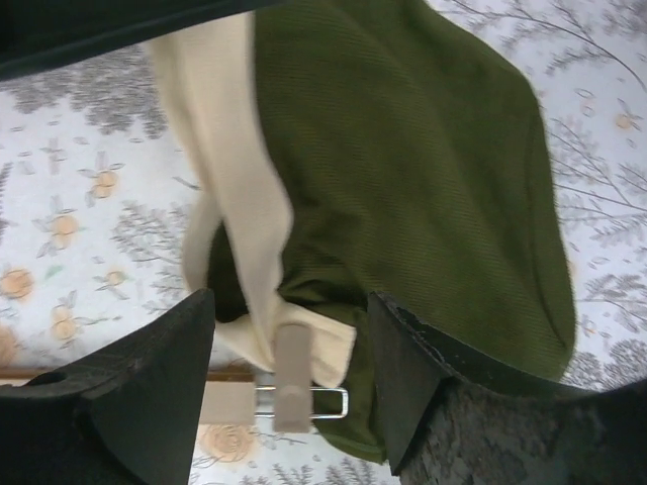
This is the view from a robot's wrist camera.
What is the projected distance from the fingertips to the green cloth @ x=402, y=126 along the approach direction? 12.2cm
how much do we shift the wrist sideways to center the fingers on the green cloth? 6.1cm to the right
